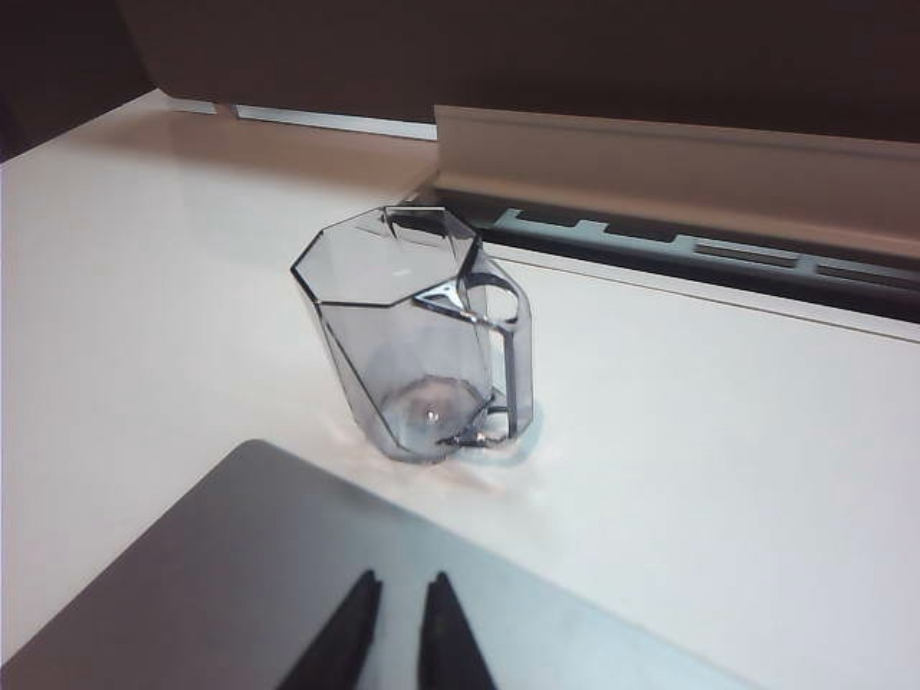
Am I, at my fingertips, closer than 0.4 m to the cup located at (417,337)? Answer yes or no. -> yes
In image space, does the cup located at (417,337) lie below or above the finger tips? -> The cup located at (417,337) appears above the finger tips in the image.
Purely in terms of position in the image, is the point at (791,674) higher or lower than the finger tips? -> In the image, the point at (791,674) appears lower than the finger tips.
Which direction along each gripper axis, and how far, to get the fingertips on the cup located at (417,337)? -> Using the gripper's own axes, the move from the fingertips to the cup located at (417,337) is 1.4 cm left, 5.1 cm down and 15.9 cm forward.
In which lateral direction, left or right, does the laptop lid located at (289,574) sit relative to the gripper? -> For the laptop lid located at (289,574), it's left.
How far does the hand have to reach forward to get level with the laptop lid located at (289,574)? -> The laptop lid located at (289,574) is 10.8 cm ahead.
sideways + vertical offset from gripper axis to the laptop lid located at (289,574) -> In the end effector's frame, pointing the fingers straight at the laptop lid located at (289,574) calls for a shift of 6.3 cm left and 12.9 cm down.
